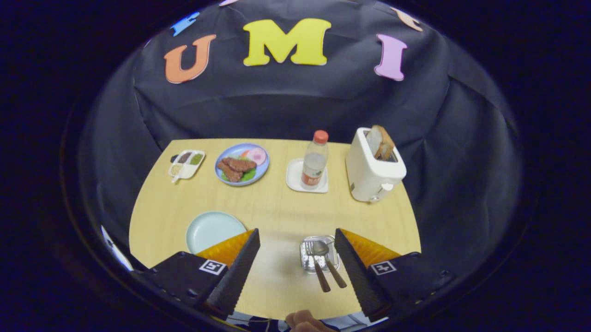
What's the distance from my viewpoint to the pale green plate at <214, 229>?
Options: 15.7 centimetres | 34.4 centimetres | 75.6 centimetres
34.4 centimetres
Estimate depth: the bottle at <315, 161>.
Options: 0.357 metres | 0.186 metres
0.357 metres
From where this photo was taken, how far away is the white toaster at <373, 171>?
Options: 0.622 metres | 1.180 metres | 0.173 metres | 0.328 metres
0.328 metres
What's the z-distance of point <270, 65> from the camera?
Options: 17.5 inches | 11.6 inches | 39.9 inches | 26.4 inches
17.5 inches
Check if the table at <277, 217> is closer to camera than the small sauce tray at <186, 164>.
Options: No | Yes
Yes
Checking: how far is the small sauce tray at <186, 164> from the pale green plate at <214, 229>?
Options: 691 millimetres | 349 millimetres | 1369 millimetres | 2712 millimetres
349 millimetres
